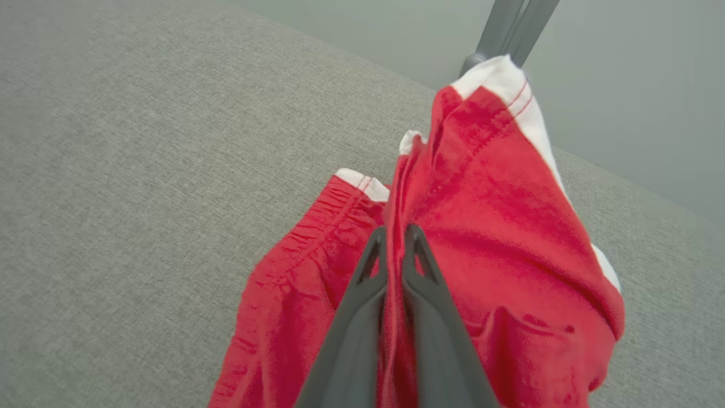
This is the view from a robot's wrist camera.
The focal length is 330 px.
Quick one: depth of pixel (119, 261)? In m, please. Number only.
0.19
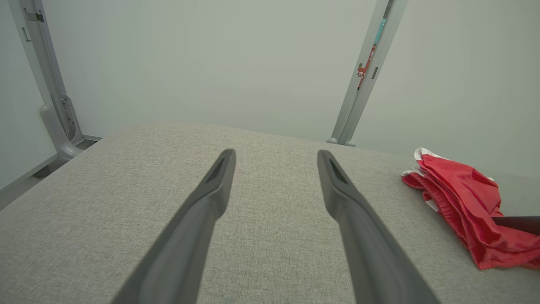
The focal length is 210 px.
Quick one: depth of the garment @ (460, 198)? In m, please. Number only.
0.24
